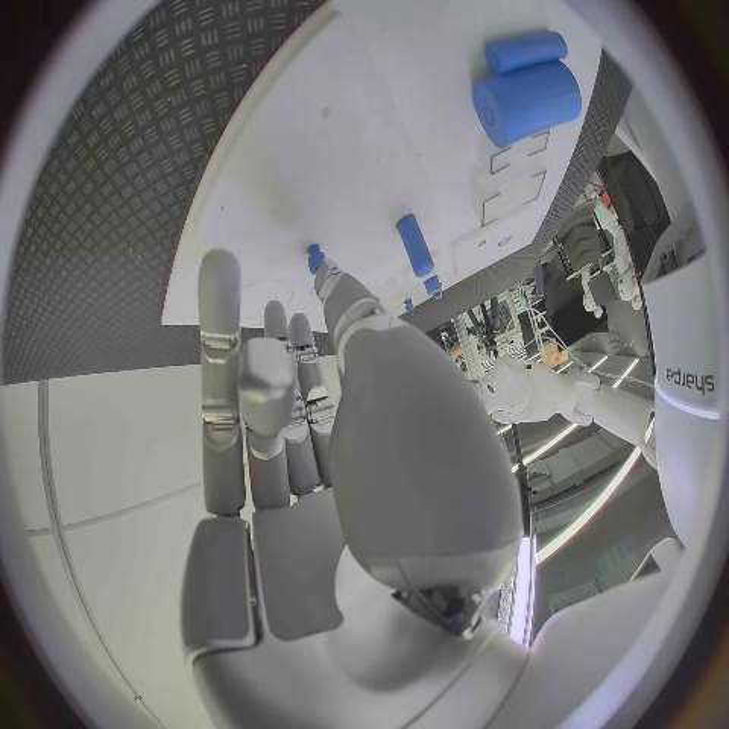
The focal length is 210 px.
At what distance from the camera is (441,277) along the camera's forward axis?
0.299m

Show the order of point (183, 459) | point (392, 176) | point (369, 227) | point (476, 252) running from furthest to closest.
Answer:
1. point (183, 459)
2. point (476, 252)
3. point (369, 227)
4. point (392, 176)

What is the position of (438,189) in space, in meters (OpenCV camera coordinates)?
(0.063, -0.110, 0.132)

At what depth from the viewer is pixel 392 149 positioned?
9.5cm

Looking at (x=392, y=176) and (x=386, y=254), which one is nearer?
(x=392, y=176)

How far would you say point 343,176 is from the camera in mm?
104

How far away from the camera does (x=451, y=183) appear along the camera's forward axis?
0.128 m

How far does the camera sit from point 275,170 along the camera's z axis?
85 mm

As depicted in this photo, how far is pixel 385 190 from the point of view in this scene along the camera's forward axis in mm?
122

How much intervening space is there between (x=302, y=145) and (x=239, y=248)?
72mm

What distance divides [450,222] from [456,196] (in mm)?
33

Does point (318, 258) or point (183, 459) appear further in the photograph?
point (183, 459)

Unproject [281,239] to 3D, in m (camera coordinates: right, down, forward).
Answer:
(-0.055, -0.071, 0.131)

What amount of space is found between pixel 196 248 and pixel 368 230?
129 millimetres

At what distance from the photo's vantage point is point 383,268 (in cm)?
22.4

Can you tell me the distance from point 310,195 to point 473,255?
0.821 ft

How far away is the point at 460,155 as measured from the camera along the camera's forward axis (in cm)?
10.5

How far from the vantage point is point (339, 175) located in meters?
0.102

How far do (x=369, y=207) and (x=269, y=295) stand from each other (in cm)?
11.6

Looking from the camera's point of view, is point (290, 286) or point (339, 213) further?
point (290, 286)

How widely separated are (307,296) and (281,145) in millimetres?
149

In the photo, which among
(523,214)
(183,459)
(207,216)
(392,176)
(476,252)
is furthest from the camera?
(183,459)

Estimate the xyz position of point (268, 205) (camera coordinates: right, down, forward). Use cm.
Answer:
(-5.4, -7.5, 10.2)
